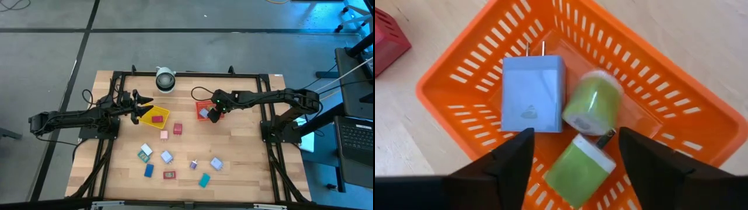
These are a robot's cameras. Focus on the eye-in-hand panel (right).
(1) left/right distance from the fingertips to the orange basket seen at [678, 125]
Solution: 7.1cm to the right
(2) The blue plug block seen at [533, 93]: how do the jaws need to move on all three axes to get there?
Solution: 2.9cm to the left, 1.6cm up and 2.9cm forward
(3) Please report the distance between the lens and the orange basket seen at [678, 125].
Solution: 13.0cm
